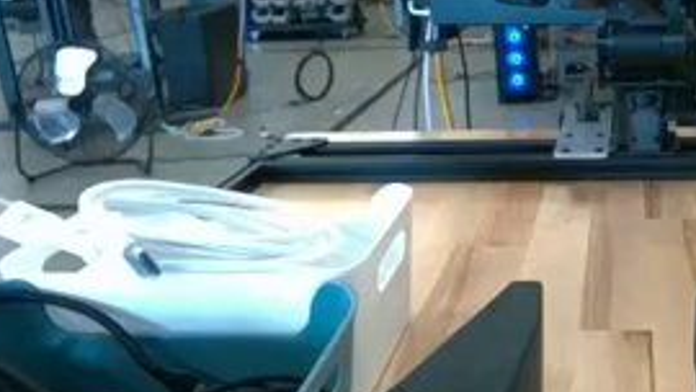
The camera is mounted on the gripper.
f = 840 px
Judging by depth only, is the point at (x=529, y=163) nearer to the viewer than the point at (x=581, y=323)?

no

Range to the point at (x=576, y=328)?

I'd say 0.409 m.

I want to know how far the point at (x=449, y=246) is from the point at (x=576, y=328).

Somewhere around 0.124 m.

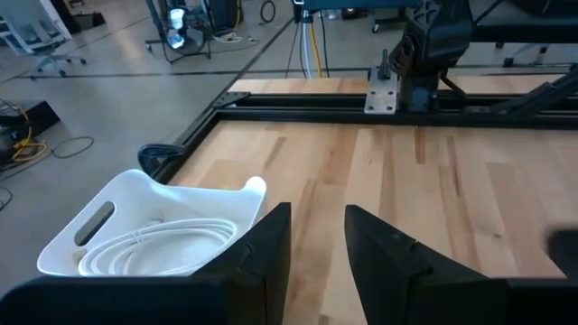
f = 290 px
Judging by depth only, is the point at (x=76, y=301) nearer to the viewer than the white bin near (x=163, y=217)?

yes

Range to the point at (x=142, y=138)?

I'd say 2.322 m.

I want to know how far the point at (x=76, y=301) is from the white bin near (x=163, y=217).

Somewhere around 0.384 m.

